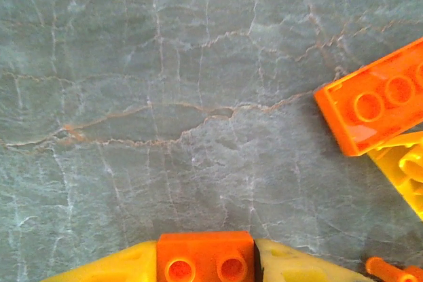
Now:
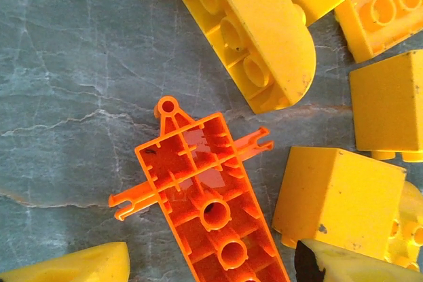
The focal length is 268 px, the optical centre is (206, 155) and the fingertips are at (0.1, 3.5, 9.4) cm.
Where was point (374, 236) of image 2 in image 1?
out of view
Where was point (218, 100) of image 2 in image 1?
[413, 242]
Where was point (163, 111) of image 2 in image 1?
out of view
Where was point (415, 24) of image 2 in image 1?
out of view
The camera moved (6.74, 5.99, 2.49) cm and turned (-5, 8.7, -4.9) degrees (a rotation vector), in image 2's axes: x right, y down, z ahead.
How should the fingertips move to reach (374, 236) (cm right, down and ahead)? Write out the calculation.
In image 1: out of view, so can't triangulate
Depth ≈ 9.8 cm
Right of the camera = (x − centre x) × depth ÷ focal length = (374 − 206) × 9.8 ÷ 268 = 6.1 cm
Down from the camera = (y − centre y) × depth ÷ focal length = (236 − 155) × 9.8 ÷ 268 = 3.0 cm
Offset = (right, down, depth) − fingertips = (6.1, 3.0, 9.8) − (0.1, 3.5, 9.4) = (6.0, -0.5, 0.4) cm
Would closing now pinch that exact spot? no
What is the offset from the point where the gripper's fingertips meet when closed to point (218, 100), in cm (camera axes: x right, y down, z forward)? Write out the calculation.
In image 1: (413, 242)
Lens distortion: small
Corrected for the turn = (413, 242) rotated by (5, -8.7, 4.9) degrees = (344, 224)
Parallax in x = 344 − 218 = 126 px
Pixels from centre = 344 − 206 = 138 px
Depth = (focal length × move right − pixels from centre × move ahead) ÷ parallax = (268 × 6.74 − 138 × 2.49) ÷ 126 = (1806.32 − 343.62) ÷ 126 = 1462.7 ÷ 126 = 11.6 cm
Right of the camera = (x − centre x) × depth ÷ focal length = (218 − 206) × 11.6 ÷ 268 = 0.5 cm
Down from the camera = (y − centre y) × depth ÷ focal length = (100 − 155) × 11.6 ÷ 268 = -2.4 cm
Offset = (right, down, depth) − fingertips = (0.5, -2.4, 11.6) − (0.1, 3.5, 9.4) = (0.4, -5.9, 2.2) cm
Would closing now pinch that exact spot? no
